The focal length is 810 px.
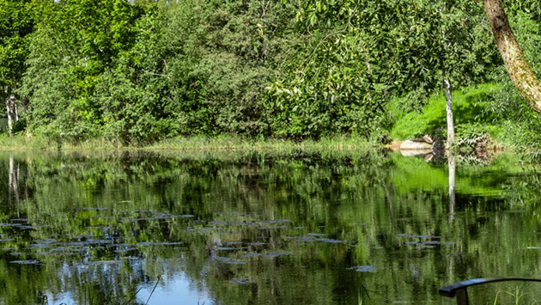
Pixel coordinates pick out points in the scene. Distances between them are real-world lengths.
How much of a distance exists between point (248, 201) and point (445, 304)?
38.6 feet

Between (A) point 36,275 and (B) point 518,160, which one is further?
(B) point 518,160

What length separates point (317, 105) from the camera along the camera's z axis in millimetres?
8670

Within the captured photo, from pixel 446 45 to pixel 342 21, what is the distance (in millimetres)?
2898

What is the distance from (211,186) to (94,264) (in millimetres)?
12350

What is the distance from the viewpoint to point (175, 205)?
72.4ft

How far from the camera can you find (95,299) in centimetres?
1199

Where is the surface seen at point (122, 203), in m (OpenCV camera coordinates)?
(-4.16, 1.42, 22.71)

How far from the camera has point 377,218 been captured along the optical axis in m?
19.0

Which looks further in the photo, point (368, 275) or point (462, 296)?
point (368, 275)

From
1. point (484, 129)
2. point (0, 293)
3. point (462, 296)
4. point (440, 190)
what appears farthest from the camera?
point (484, 129)

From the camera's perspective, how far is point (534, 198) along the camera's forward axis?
21.4 metres

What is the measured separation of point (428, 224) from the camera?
18.0 m

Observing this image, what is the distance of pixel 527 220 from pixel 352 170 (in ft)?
42.8

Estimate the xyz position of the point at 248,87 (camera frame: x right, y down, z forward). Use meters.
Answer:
(-1.10, -3.26, 40.70)

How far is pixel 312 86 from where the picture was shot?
812 centimetres

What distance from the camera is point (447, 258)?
47.1 ft

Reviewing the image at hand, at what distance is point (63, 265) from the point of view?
14402 mm

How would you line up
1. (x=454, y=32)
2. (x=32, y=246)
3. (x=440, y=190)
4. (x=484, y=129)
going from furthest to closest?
(x=484, y=129)
(x=454, y=32)
(x=440, y=190)
(x=32, y=246)

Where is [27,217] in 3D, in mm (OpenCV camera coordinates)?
(-6184, 1657, 20506)

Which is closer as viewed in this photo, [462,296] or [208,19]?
[462,296]

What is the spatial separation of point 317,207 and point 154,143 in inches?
996

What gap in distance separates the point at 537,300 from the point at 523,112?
17.1 meters
